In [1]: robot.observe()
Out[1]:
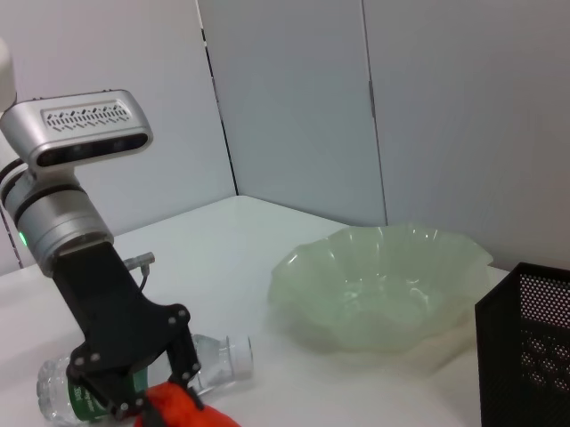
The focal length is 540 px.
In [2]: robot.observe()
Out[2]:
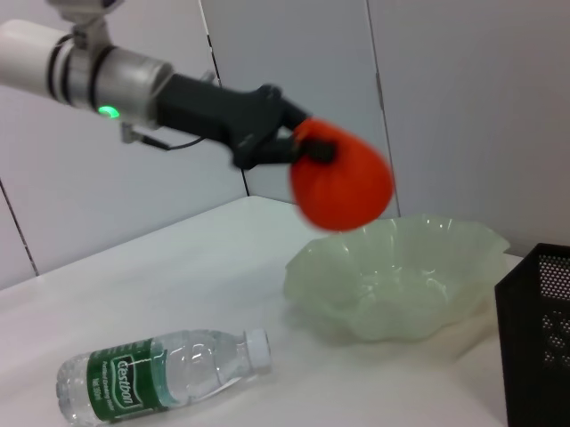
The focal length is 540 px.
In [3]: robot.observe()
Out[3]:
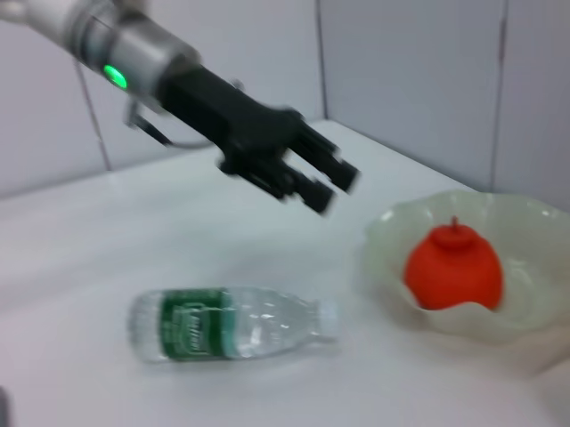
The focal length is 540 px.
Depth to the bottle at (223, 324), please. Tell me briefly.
Estimated at 442 millimetres.
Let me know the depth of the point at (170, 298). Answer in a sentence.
That's 454 millimetres.
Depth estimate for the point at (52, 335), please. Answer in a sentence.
I'd say 526 millimetres.
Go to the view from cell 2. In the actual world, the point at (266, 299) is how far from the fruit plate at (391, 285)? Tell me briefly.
Around 145 millimetres.
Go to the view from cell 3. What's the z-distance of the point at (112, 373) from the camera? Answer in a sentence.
Its depth is about 472 millimetres.
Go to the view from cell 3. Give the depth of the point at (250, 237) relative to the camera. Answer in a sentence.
Its depth is about 655 millimetres.
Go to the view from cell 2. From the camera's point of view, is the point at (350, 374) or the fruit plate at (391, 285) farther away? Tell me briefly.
The fruit plate at (391, 285), by depth.
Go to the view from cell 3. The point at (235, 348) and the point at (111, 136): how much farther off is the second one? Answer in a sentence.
It's 417 millimetres farther away.
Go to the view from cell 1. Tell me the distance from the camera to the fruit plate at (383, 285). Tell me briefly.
Roughly 603 millimetres.
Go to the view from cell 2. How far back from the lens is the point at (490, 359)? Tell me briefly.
443 millimetres from the camera.
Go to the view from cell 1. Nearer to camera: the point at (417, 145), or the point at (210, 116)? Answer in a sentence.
That would be the point at (417, 145).
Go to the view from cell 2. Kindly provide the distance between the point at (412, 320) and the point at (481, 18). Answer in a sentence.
It comes to 313 millimetres.
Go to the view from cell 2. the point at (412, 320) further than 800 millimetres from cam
nope
